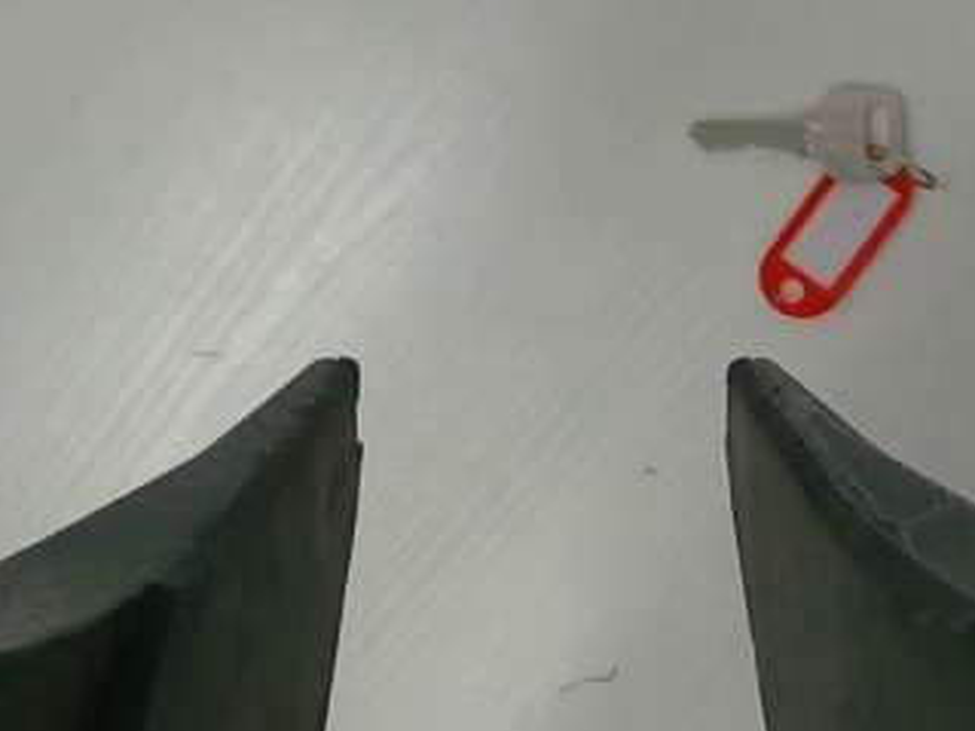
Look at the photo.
(1) Set the gripper width for the red tag: how wide is it? [millimeters]
Solution: About 22 mm.
(2) Please tell me how long the red tag is. [millimeters]
Solution: Roughly 41 mm.
